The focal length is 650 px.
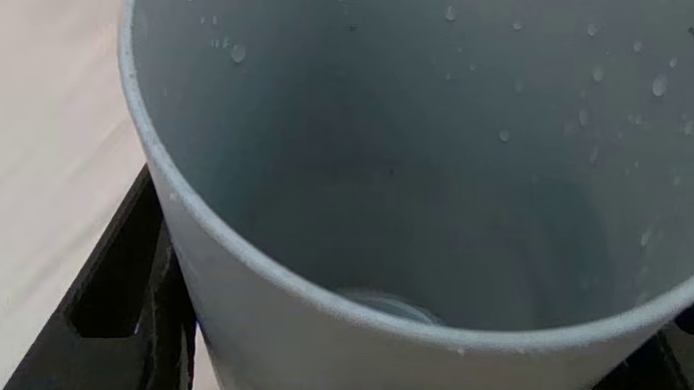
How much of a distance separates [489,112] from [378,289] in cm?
6.6

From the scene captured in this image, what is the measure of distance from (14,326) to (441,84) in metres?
0.15

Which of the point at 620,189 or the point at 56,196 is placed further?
the point at 56,196

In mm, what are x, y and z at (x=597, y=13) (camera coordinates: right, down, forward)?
(38, -28, 100)

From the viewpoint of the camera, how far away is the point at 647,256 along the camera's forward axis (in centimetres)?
9.1

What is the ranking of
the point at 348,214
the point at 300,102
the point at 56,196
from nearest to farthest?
the point at 300,102
the point at 348,214
the point at 56,196

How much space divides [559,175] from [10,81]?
0.23 meters

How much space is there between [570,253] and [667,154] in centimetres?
3.1

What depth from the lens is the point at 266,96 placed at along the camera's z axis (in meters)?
0.12

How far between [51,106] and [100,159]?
3.5 cm

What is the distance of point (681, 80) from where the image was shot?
8.7cm

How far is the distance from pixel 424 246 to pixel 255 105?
0.196 ft

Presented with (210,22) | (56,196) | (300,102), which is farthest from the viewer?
(56,196)

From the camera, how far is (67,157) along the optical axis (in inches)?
9.36

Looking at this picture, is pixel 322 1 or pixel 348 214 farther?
pixel 348 214

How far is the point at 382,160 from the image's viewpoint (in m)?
0.14

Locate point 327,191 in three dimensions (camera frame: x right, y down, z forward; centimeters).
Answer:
(-0.4, -0.1, 15.0)

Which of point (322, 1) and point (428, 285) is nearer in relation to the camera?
point (322, 1)

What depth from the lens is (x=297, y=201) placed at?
0.483 ft

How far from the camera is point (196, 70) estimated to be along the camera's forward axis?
0.10 m

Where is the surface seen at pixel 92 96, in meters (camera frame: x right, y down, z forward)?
(-0.103, -0.040, 0.261)

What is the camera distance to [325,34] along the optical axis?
0.381ft

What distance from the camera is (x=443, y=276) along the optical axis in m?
0.16
